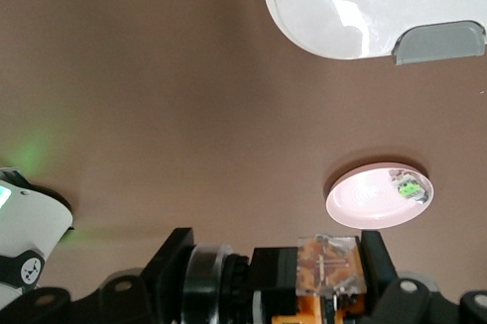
1. How wide do my fingers need to spread to hold the switch? Roughly is fine. Tell me briefly.
Just about 2 cm.
